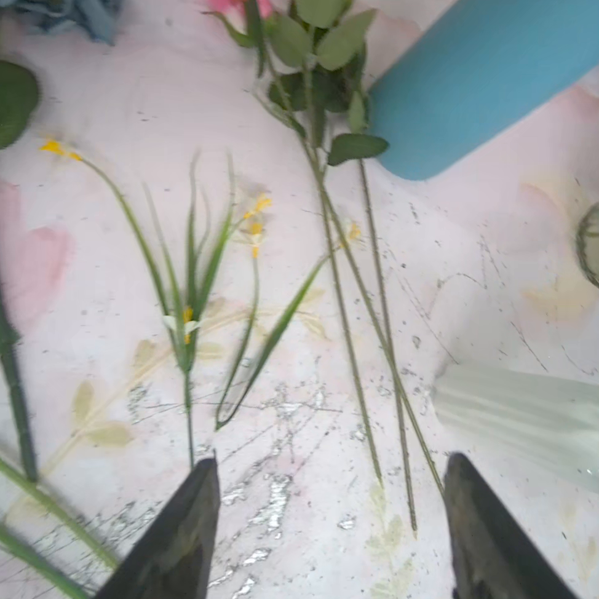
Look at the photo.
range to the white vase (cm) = 23.9
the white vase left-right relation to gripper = right
